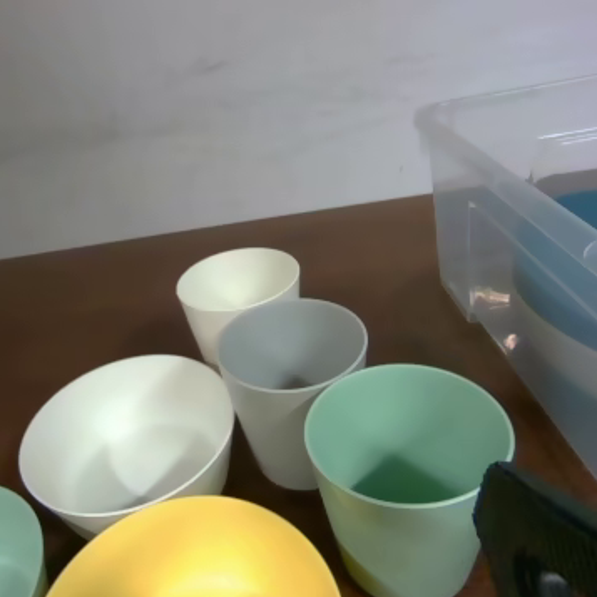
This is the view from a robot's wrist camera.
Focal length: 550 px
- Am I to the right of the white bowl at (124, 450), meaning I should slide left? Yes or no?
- yes
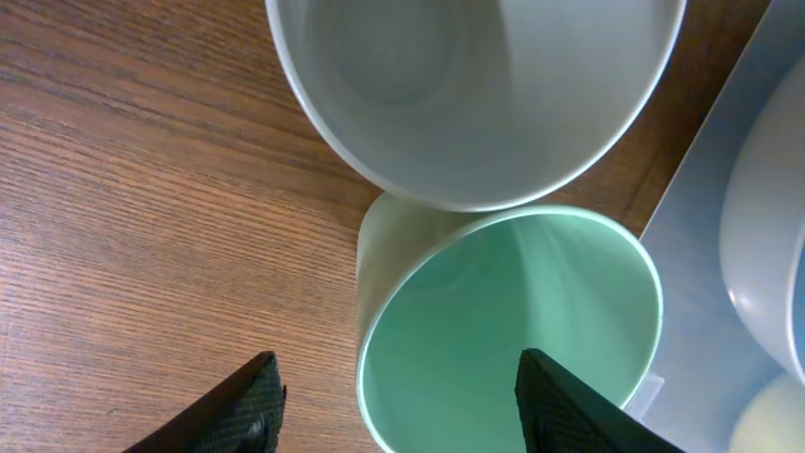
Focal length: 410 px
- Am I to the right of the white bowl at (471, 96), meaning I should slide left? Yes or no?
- no
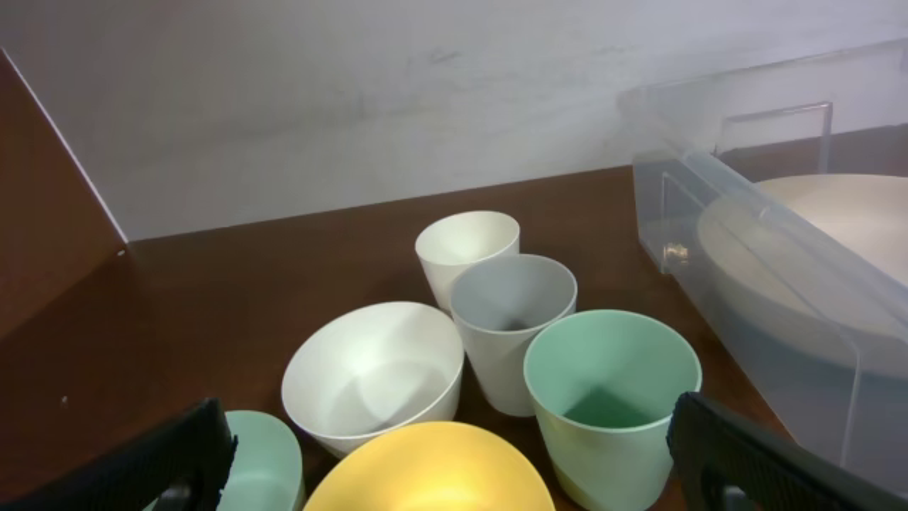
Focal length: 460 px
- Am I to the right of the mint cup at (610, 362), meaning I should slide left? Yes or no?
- no
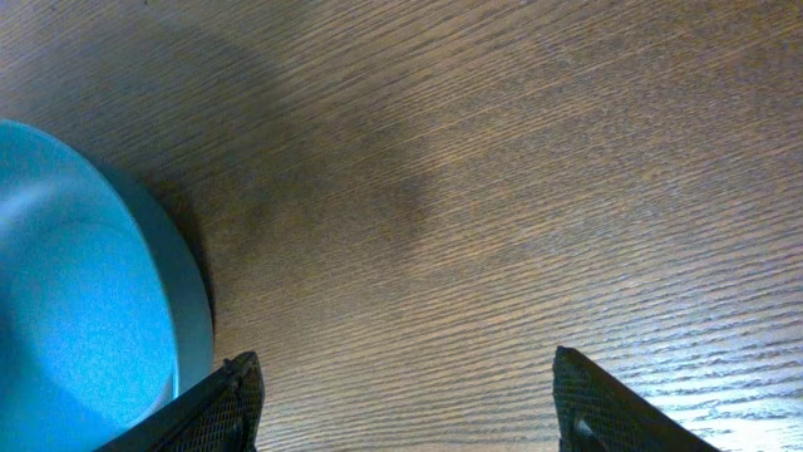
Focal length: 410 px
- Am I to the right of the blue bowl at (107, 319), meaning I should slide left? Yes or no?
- yes
